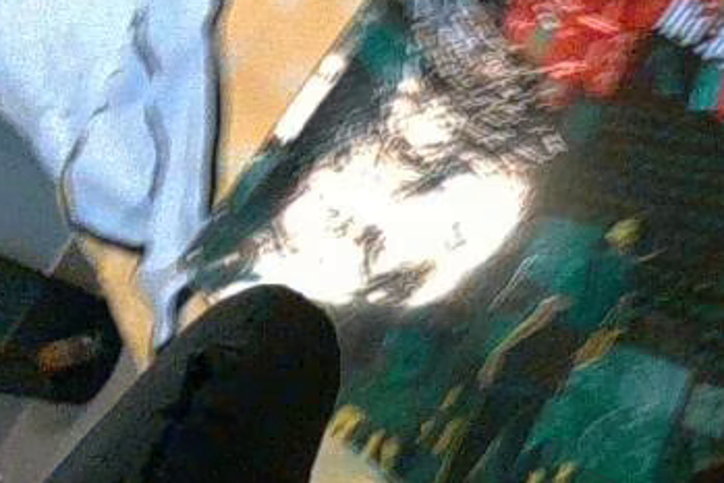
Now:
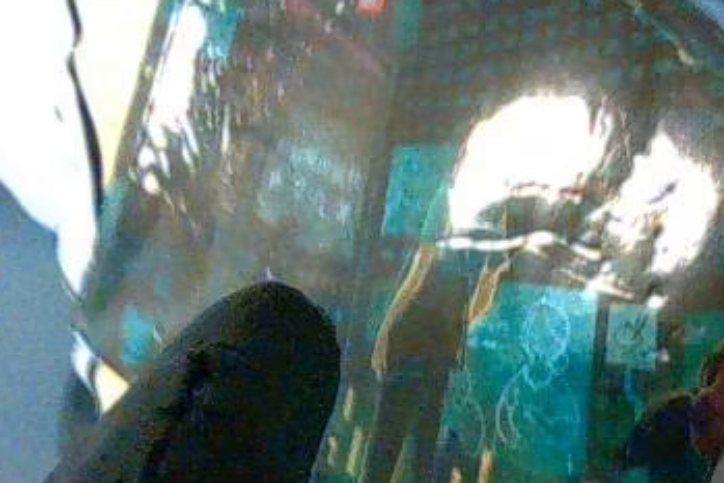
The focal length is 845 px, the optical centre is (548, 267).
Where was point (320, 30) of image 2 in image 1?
[498, 101]
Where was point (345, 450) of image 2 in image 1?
[437, 434]
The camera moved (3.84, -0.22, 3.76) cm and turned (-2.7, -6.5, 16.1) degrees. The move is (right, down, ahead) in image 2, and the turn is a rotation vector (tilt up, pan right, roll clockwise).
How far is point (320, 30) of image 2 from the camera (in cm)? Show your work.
Match in image 1: (498, 101)
Lens distortion: small
Without the rotation = (498, 101) rotated by (2.7, 6.5, -16.1) degrees = (543, 68)
Shift in x = 543 - 320 = 223 px
Pixels from centre = 543 - 548 = -5 px
Depth = (focal length * move right - pixels from centre * move ahead) / shift = (845 * 3.84 - (-5) * 3.76) / 223 = (3244.8 - (-18.8)) / 223 = 3263.6 / 223 = 14.6 cm
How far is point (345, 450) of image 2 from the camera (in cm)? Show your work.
Match in image 1: (437, 434)
Lens distortion: small
Without the rotation = (437, 434) rotated by (2.7, 6.5, -16.1) degrees = (577, 403)
Shift in x = 577 - 345 = 232 px
Pixels from centre = 577 - 548 = 29 px
Depth = (focal length * move right - pixels from centre * move ahead) / shift = (845 * 3.84 - 29 * 3.76) / 232 = (3244.8 - 109.04) / 232 = 3135.76 / 232 = 13.5 cm
